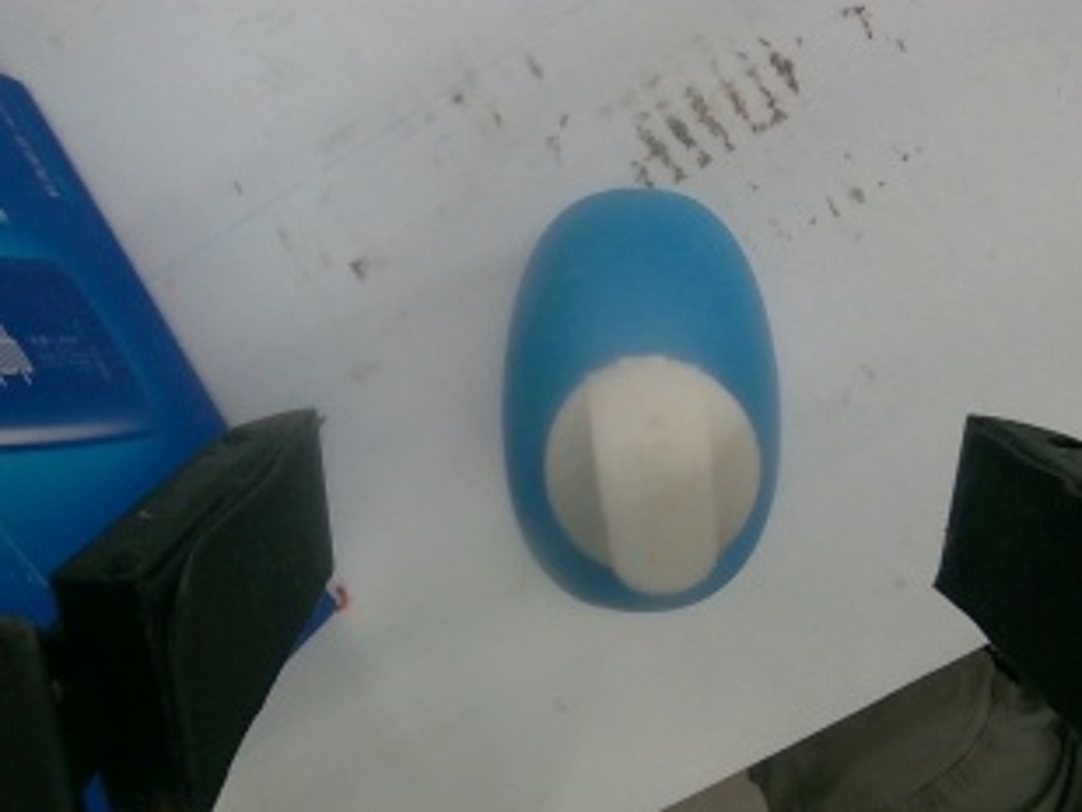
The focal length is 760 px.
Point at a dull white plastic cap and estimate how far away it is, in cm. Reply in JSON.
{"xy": [653, 439], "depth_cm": 10.8}
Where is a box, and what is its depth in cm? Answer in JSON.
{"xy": [12, 404], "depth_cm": 20.6}
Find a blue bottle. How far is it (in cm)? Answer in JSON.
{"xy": [642, 372], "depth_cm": 11.5}
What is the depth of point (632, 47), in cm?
29.0
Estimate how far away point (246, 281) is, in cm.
30.4
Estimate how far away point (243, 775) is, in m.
0.33
